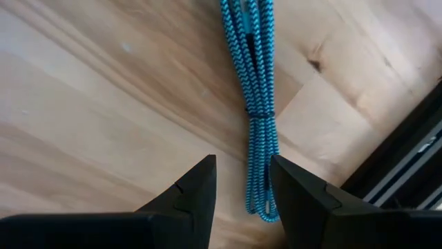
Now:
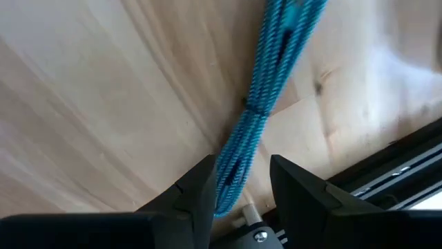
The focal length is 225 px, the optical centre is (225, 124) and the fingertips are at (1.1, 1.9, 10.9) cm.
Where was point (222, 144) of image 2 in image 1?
[247, 156]
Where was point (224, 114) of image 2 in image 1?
[237, 129]
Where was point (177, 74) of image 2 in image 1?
[179, 114]
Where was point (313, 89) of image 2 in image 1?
[313, 67]
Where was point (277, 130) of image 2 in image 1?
[295, 120]
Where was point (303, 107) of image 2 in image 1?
[310, 88]
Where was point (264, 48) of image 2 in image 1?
[238, 60]
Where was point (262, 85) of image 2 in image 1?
[253, 92]
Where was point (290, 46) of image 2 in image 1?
[258, 48]
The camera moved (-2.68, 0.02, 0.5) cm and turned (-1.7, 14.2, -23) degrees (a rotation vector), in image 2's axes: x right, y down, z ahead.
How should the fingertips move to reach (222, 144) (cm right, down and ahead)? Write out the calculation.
In image 1: (247, 156)
Lens distortion: small
Without the rotation = (247, 156) rotated by (1.7, -14.2, 23) degrees = (179, 145)
Disparity in x = 179 - 222 = -43 px
Pixels from centre = 179 - 225 = -46 px
Depth = (focal length * move right - pixels from centre * move ahead) / disparity = (225 * (-2.68) - (-46) * 0.5) / (-43) = (-603 - (-23)) / (-43) = -580 / (-43) = 13.5 cm
Right of the camera = (x - centre x) * depth / focal length = (222 - 225) * 13.5 / 225 = -0.2 cm
Down from the camera = (y - centre y) * depth / focal length = (144 - 124) * 13.5 / 225 = 1.2 cm
Offset = (right, down, depth) - fingertips = (-0.2, 1.2, 13.5) - (1.1, 1.9, 10.9) = (-1.3, -0.7, 2.6) cm
Would closing now pinch that exact spot? no
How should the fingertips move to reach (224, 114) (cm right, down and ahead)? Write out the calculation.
In image 1: (237, 129)
Lens distortion: small
Without the rotation = (237, 129) rotated by (1.7, -14.2, 23) degrees = (181, 116)
Disparity in x = 181 - 224 = -43 px
Pixels from centre = 181 - 225 = -44 px
Depth = (focal length * move right - pixels from centre * move ahead) / disparity = (225 * (-2.68) - (-44) * 0.5) / (-43) = (-603 - (-22)) / (-43) = -581 / (-43) = 13.5 cm
Right of the camera = (x - centre x) * depth / focal length = (224 - 225) * 13.5 / 225 = -0.1 cm
Down from the camera = (y - centre y) * depth / focal length = (114 - 124) * 13.5 / 225 = -0.6 cm
Offset = (right, down, depth) - fingertips = (-0.1, -0.6, 13.5) - (1.1, 1.9, 10.9) = (-1.2, -2.5, 2.6) cm
Would closing now pinch that exact spot? no
